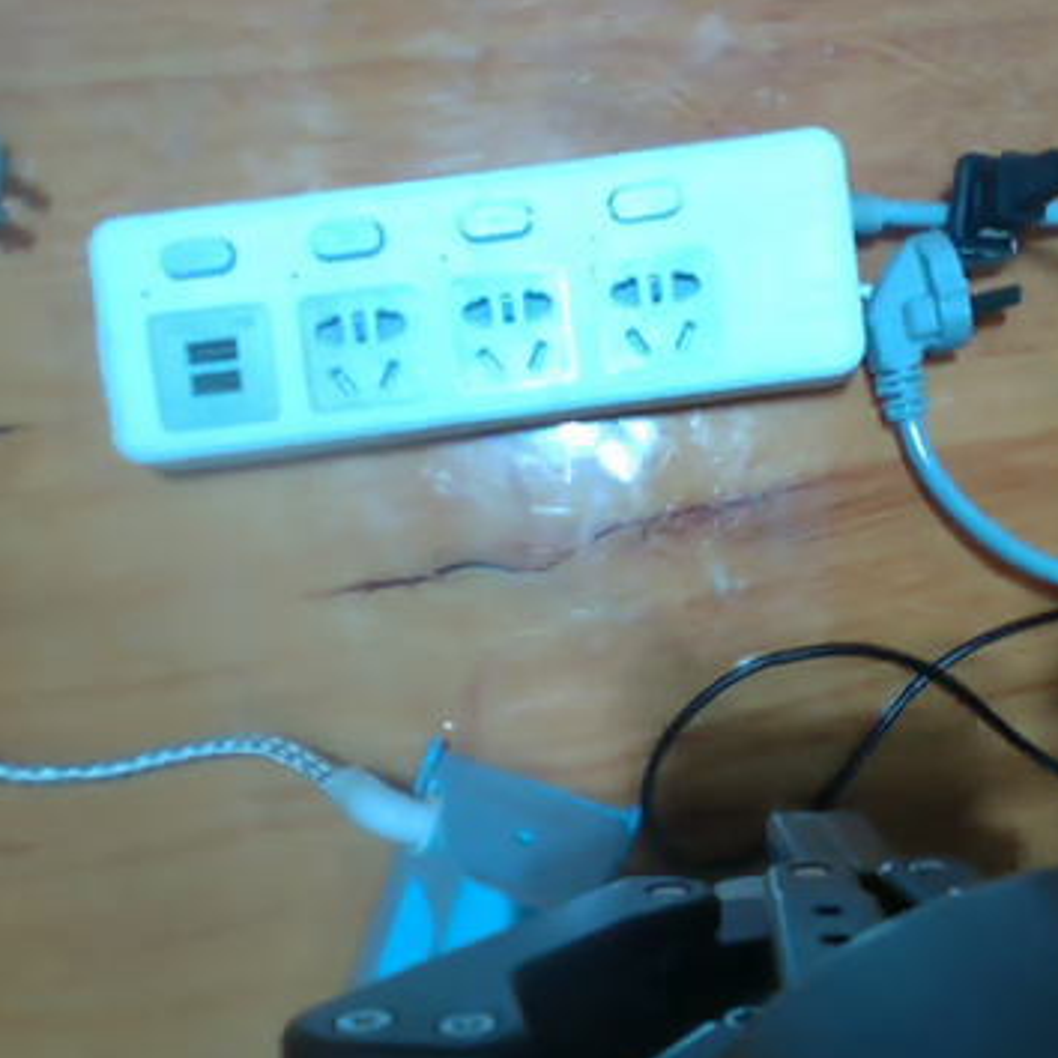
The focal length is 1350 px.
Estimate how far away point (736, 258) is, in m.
0.378
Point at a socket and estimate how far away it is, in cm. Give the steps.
Pixel: (506, 306)
Edge pixels: (457, 337), (570, 325)
Size in pixels = √((570 - 457)² + (337 - 325)²) = 114 px
True size ≈ 3.2 cm
Depth = focal length · true size / size in pixels = 1350 · 3.2 / 114 = 37.9 cm
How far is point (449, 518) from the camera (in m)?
0.410
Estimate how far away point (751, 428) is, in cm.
40.9
